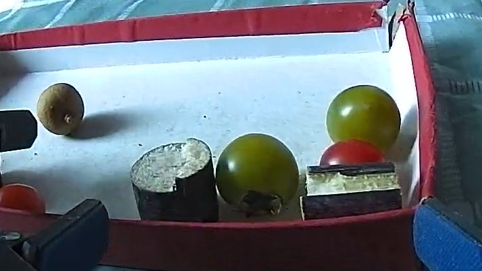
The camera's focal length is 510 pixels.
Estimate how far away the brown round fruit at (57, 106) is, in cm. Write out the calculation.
Actual size ≈ 3.0 cm
Opposite edges: (42, 91), (79, 128)
Apparent size = √((79 - 42)² + (128 - 91)²) = 52 px
Depth = focal length · actual size / apparent size = 510 · 3.0 / 52 = 29.4 cm
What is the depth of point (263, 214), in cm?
20.0
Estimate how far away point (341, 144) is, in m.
0.212
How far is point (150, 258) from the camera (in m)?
0.181
